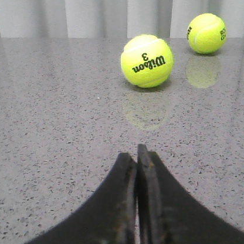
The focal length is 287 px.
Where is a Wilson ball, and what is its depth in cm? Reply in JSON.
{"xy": [147, 61], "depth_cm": 35.7}
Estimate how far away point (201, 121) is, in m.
0.307
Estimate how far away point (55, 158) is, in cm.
25.6
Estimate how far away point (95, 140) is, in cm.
27.9
